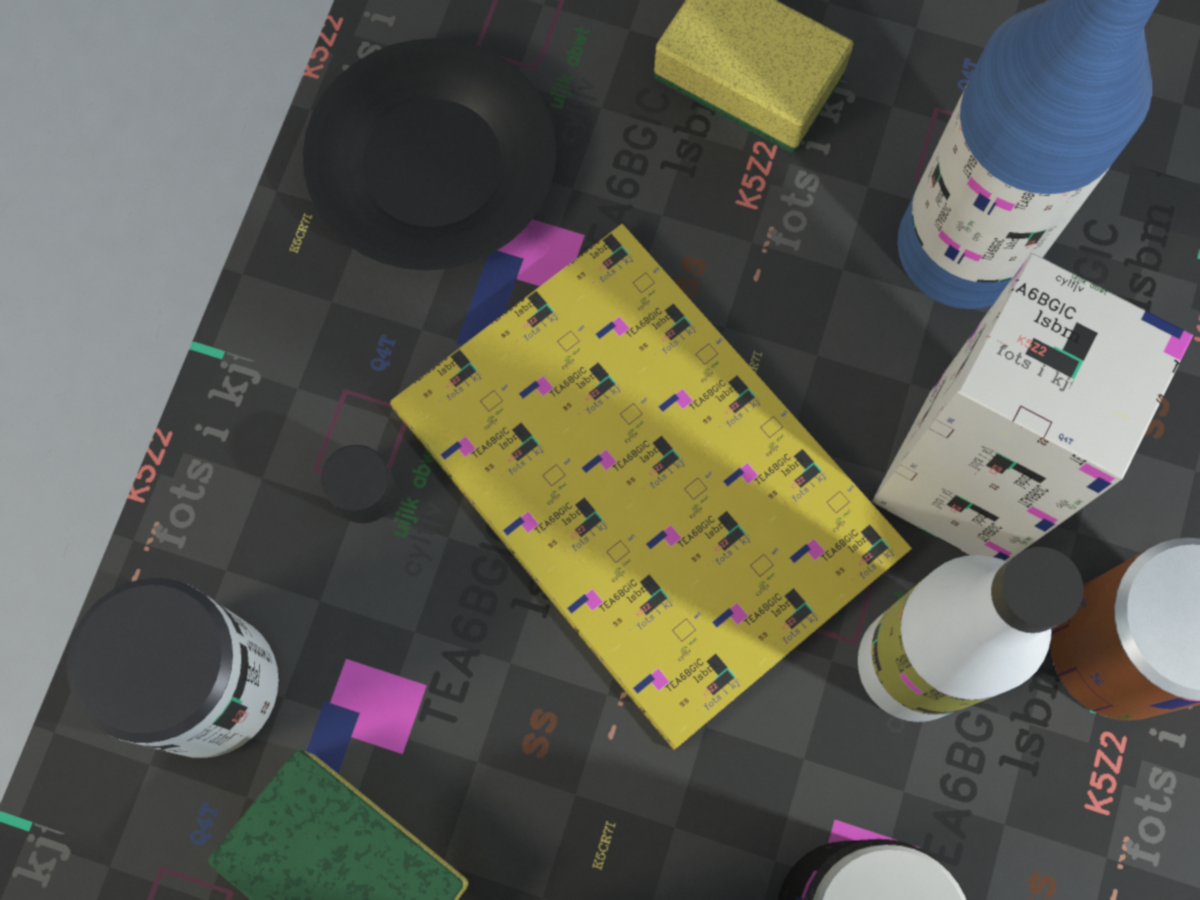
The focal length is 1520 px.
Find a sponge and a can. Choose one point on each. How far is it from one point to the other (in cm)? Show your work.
Sponge: pixel (753, 64), depth ≈ 83.4 cm
Can: pixel (171, 670), depth ≈ 67.4 cm
Offset in the image plane ≈ 41.4 cm
Depth offset = 83.4 − 67.4 = 16.0 cm
Distance = √(offset in the image plane² + depth offset²) = √(41.4² + 16.0²) = 44.4 cm
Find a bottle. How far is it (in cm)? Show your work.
Position in the image: (967, 632)
Opposite edges: (944, 563), (998, 693)
Size in pixels = √((998 − 944)² + (693 − 563)²) = 141 px
Actual size ≈ 5.9 cm
Distance from the camera = focal length × actual size ÷ size in pixels = 1520 × 5.9 ÷ 141 = 63.6 cm
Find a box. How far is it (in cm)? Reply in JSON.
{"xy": [1033, 413], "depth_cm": 61.3}
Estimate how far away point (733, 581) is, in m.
0.79
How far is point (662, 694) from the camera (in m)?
0.77
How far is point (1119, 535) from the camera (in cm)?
80.3
